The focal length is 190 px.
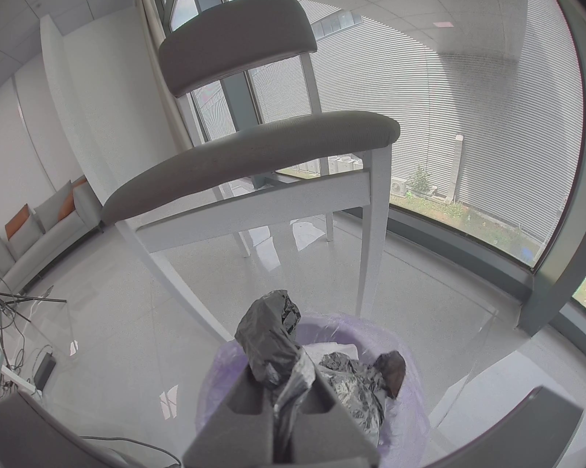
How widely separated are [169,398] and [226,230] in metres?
0.47

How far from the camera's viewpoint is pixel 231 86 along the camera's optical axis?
841mm

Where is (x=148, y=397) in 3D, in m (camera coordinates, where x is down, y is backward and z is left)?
(0.420, -0.297, 0.365)

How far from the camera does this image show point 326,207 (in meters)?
0.19

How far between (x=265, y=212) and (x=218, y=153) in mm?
72

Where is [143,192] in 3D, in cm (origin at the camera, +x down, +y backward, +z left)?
(-4.3, -14.9, 14.3)

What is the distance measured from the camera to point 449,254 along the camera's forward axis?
46.2 cm

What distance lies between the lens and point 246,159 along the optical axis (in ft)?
0.46

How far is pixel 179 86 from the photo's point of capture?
35.0 cm

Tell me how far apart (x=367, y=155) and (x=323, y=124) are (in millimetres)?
58

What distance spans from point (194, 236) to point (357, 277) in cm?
44.1

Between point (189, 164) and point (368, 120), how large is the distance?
152mm

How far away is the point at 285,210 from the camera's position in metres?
0.19

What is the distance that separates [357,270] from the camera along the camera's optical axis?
534 millimetres

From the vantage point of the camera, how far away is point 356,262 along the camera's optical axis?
56.0 centimetres

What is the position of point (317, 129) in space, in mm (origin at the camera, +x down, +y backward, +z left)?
(-80, -136, -20)

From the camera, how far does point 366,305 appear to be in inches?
11.90
